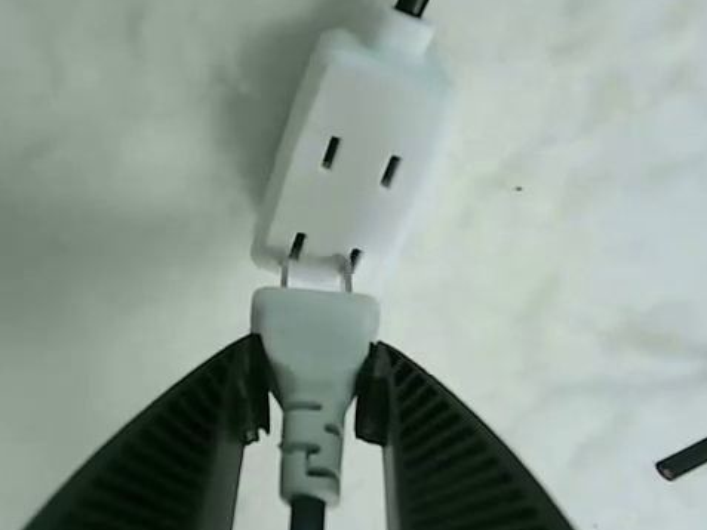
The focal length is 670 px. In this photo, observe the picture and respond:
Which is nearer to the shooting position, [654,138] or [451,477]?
[451,477]

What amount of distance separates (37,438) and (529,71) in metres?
0.175

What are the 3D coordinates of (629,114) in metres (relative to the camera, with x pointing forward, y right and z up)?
(0.162, 0.066, 0.036)

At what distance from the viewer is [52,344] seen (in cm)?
18.8

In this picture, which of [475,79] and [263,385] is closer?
[263,385]

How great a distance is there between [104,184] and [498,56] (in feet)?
0.333

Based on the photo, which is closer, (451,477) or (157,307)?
(451,477)

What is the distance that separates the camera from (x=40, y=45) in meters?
0.156

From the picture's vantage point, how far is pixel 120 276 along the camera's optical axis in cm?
17.9

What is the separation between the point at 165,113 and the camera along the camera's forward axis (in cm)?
16.2

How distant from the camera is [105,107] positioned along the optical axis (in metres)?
0.161

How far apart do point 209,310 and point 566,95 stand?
107 millimetres

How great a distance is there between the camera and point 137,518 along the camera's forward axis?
0.285ft

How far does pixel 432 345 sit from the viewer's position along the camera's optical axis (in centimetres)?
19.0

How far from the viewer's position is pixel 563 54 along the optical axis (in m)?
0.157

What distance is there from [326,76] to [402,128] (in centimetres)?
2.0

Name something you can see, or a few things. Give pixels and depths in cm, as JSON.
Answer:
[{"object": "outlet socket", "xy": [347, 162], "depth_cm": 15.0}, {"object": "plug", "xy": [313, 339], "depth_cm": 13.3}]

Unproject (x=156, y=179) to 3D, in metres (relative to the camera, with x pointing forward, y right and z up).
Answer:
(0.169, -0.050, 0.021)
